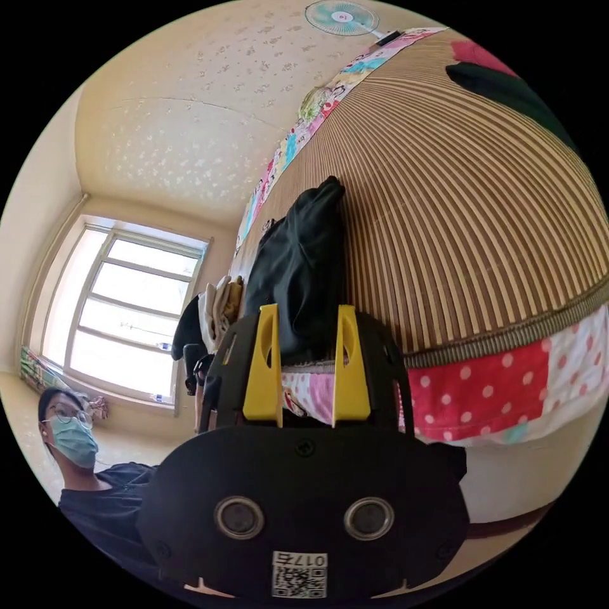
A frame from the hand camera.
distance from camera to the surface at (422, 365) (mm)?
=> 101 millimetres.
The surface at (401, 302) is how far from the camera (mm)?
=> 129 millimetres.
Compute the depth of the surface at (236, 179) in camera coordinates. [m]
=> 1.44 metres.
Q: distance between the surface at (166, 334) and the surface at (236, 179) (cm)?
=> 180 centimetres.
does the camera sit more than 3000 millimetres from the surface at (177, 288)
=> No.
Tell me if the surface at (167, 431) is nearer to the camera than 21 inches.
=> No.
